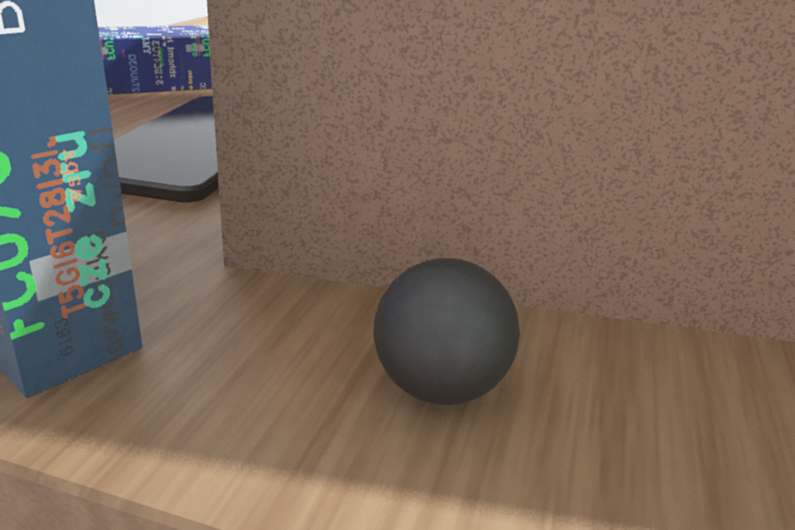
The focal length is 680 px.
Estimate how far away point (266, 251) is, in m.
0.27
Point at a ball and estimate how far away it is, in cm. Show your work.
Pixel: (446, 331)
Endpoints: (394, 279), (498, 383)
Size in pixels = sqrt((498 - 394)**2 + (383 - 279)**2) = 147 px
True size ~ 4.1 cm
Distance from the camera = focal length * true size / size in pixels = 680 * 4.1 / 147 = 19.0 cm
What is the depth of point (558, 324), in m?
0.25
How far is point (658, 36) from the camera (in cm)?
20.8
